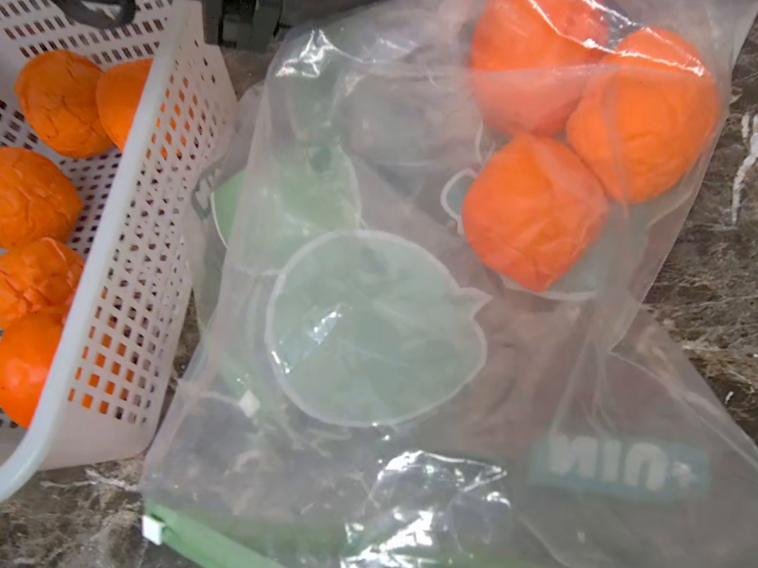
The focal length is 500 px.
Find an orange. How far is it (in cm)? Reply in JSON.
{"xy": [641, 127], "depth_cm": 21.2}
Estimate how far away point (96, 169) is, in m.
0.42
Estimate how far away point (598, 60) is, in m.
0.21
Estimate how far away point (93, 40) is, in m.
0.39
